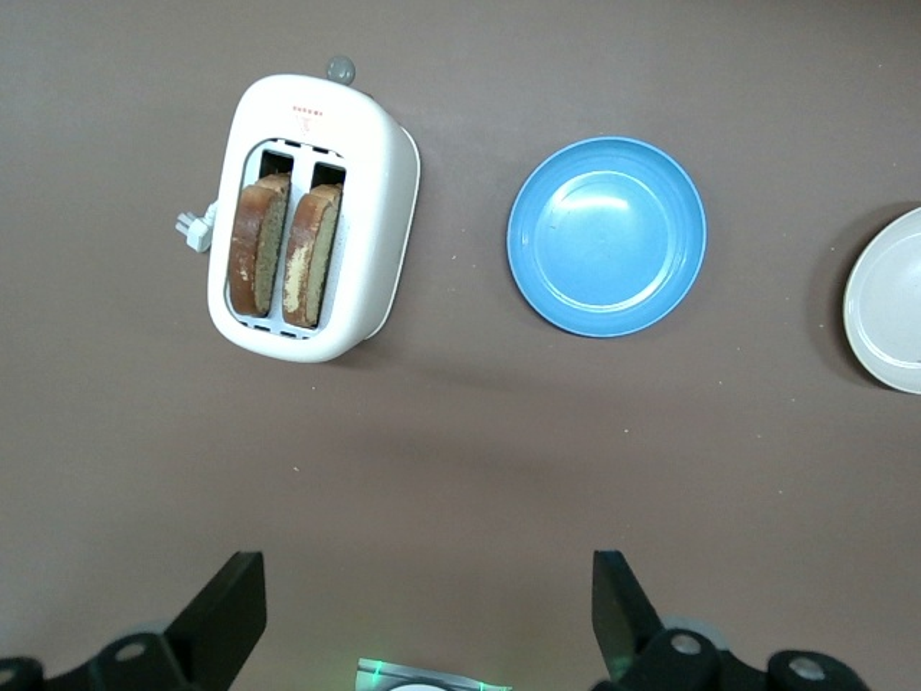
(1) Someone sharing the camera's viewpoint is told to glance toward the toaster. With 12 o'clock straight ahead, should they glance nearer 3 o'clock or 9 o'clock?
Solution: 9 o'clock
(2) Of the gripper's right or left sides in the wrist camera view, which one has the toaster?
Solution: left
